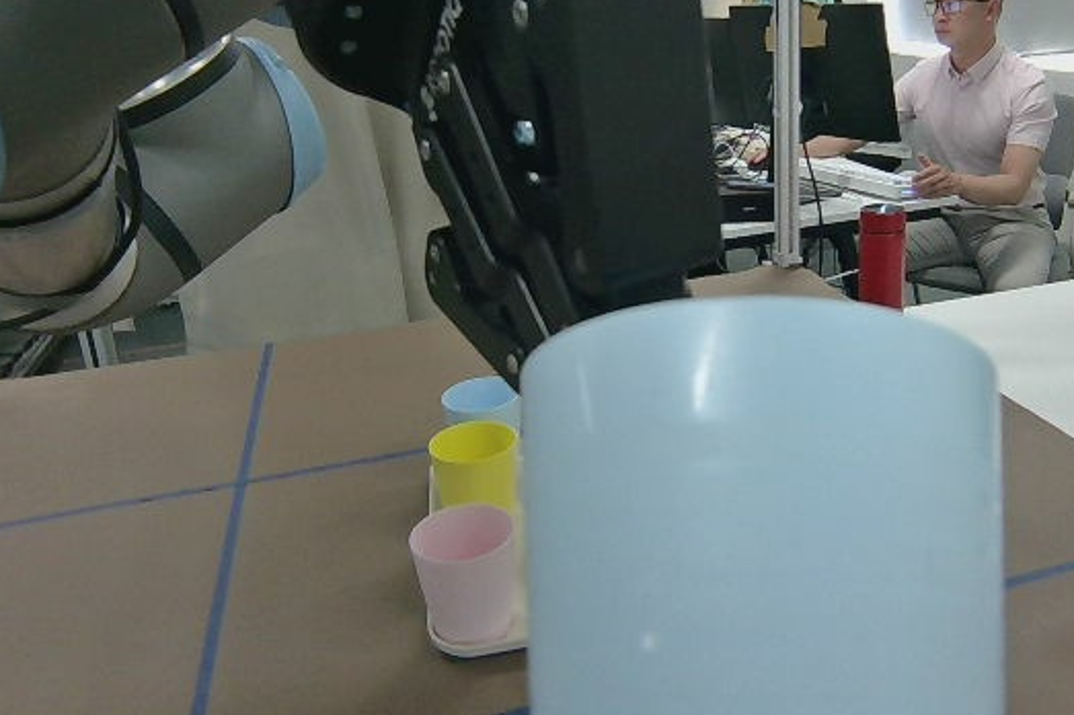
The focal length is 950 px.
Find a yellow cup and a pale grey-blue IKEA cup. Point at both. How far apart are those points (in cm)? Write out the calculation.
Yellow cup: pixel (477, 453), depth ~ 85.2 cm
Pale grey-blue IKEA cup: pixel (758, 483), depth ~ 14.1 cm
Gap in the image plane ~ 22.1 cm
Depth gap = 85.2 - 14.1 = 71.1 cm
Straight-line distance = sqrt(gap in the image plane**2 + depth gap**2) = sqrt(22.1**2 + 71.1**2) = 74.5 cm
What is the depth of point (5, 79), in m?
0.288
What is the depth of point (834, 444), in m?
0.144
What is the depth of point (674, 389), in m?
0.147
